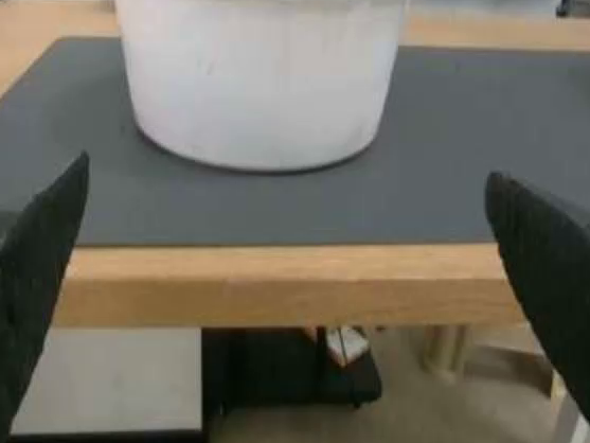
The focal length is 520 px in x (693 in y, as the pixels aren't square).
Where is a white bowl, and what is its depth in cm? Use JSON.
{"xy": [262, 46], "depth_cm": 31.3}
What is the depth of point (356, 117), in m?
0.362
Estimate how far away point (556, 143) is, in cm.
42.8
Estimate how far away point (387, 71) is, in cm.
36.5
